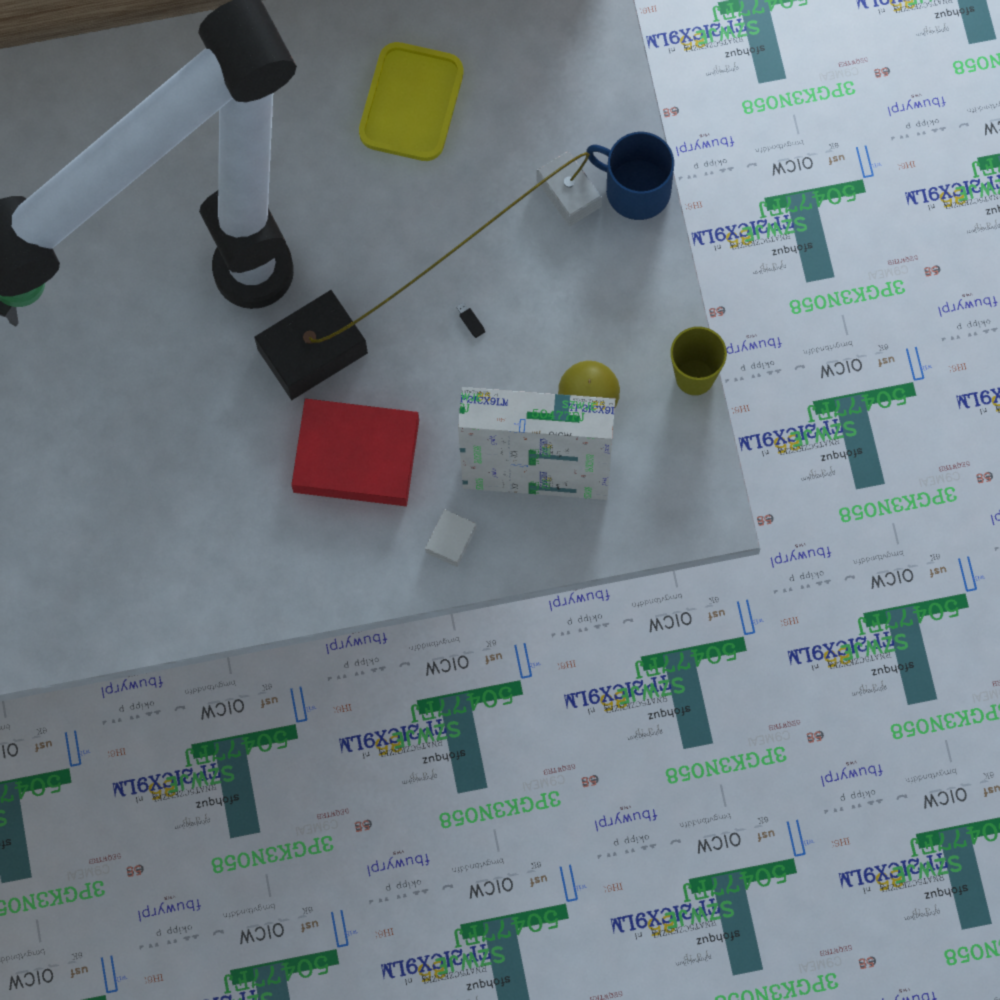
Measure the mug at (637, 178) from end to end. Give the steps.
True size ≈ 11.8 cm
Opposite edges: (624, 136), (649, 217)
Size in pixels = √((649 − 624)² + (217 − 136)²) = 85 px
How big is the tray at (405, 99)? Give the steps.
True size ≈ 12.1 cm
Opposite edges: (370, 90), (452, 112)
Size in pixels = √((452 − 370)² + (112 − 90)²) = 85 px
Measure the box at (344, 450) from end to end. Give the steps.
True size ≈ 15.9 cm
Opposite edges: (297, 445), (413, 459)
Size in pixels = √((413 − 297)² + (459 − 445)²) = 117 px
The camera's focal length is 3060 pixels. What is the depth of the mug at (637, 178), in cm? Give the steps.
Depth = focal length × true size ÷ size in pixels = 3060 × 11.8 ÷ 85 = 424.8 cm
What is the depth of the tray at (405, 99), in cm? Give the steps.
Depth = focal length × true size ÷ size in pixels = 3060 × 12.1 ÷ 85 = 435.6 cm
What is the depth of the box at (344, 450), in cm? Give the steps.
Depth = focal length × true size ÷ size in pixels = 3060 × 15.9 ÷ 117 = 415.8 cm
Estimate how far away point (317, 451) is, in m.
4.145
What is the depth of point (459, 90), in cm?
433.2
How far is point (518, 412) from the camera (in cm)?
390.8
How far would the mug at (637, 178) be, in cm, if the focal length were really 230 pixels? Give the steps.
Depth = focal length × true size ÷ size in pixels = 230 × 11.8 ÷ 85 = 31.9 cm
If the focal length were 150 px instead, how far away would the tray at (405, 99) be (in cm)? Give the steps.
Depth = focal length × true size ÷ size in pixels = 150 × 12.1 ÷ 85 = 21.4 cm
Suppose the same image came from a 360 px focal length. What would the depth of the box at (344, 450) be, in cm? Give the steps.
Depth = focal length × true size ÷ size in pixels = 360 × 15.9 ÷ 117 = 48.9 cm
